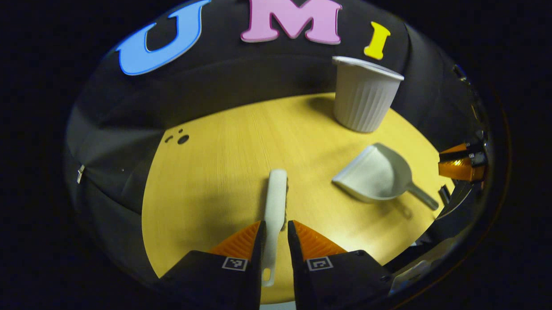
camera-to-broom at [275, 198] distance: 7.1 inches.
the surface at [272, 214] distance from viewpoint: 6.5 inches.
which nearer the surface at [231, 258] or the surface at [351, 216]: The surface at [231, 258].
